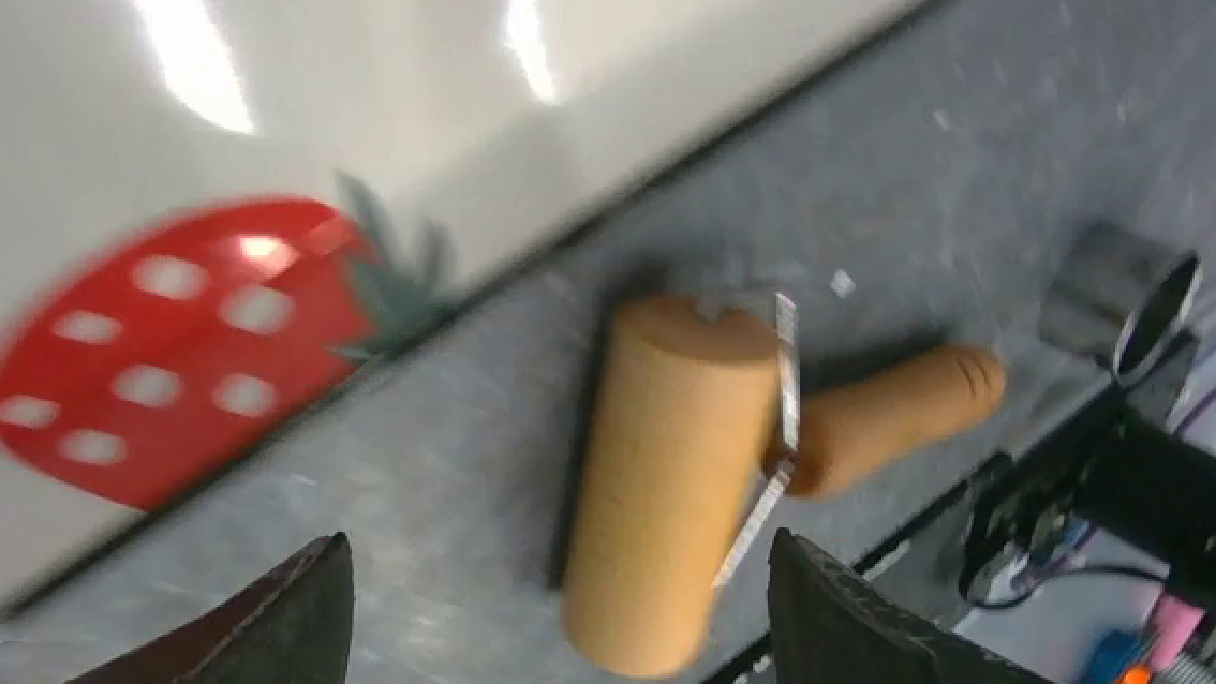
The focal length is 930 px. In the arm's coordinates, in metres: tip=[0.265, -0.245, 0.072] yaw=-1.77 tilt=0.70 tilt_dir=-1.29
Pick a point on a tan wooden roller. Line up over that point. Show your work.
Tan wooden roller: pixel (689, 393)
Spot straight below the gripper: (377, 391)
Offset right in the image ≈ 0.059 m
Offset up in the image ≈ -0.006 m
Image right, in the arm's axes = (cos(yaw), sin(yaw)) = (cos(-1.77), sin(-1.77)) = (-0.198, -0.980)
Image up, in the arm's axes = (-sin(yaw), cos(yaw)) = (0.980, -0.198)
Move = offset right · image right + offset up · image up = 0.059 · (-0.198, -0.980) + (-0.006) · (0.980, -0.198) = (-0.018, -0.057) m
New position = tip + move = (0.265, -0.245) + (-0.018, -0.057) = (0.247, -0.302) m
Distance to move = √((-0.018)² + (-0.057)²) = 0.060 m
Already lined up (within 0.02 m)? 0.060 ≥ 0.02, so no
